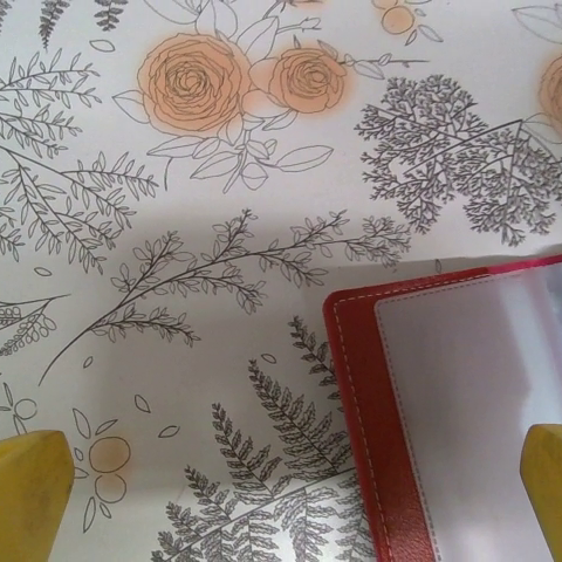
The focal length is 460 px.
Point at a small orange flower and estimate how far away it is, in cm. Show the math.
Pixel: (194, 81)
Edges: (139, 77), (246, 91)
Apparent size = √((246 − 139)² + (91 − 77)²) = 108 px
Physical size ≈ 3.9 cm
Depth = focal length × physical size ÷ apparent size = 460 × 3.9 ÷ 108 = 16.6 cm
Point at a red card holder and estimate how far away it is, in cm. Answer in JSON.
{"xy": [392, 494], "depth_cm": 13.2}
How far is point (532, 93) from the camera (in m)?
0.169
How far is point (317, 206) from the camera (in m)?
0.158
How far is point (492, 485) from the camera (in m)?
0.138
